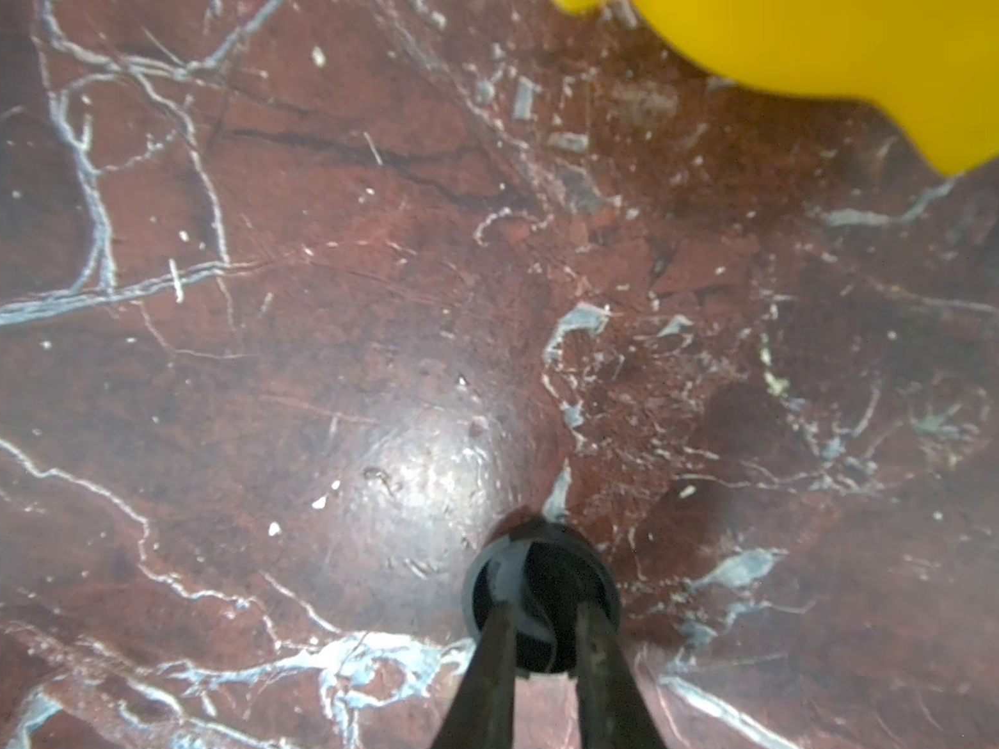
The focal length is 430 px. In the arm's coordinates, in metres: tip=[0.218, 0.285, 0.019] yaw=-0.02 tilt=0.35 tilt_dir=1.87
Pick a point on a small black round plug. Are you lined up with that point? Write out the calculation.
Small black round plug: pixel (549, 558)
Spot straight below the gripper: (548, 608)
Gap right in the image ≈ 0.000 m
Gap up in the image ≈ 0.011 m
Image right, in the arm's axes = (cos(yaw), sin(yaw)) = (cos(-0.02), sin(-0.02)) = (1.000, -0.020)
Image up, in the arm's axes = (-sin(yaw), cos(yaw)) = (0.020, 1.000)
Move = gap right × image right + gap up × image up = 0.000 × (1.000, -0.020) + 0.011 × (0.020, 1.000) = (0.000, 0.011) m
Target = tip + move = (0.218, 0.285) + (0.000, 0.011) = (0.218, 0.296) m
Distance to move = √(0.000² + 0.011²) = 0.011 m
Lined up (within 0.02 m)? 0.011 < 0.02, so yes
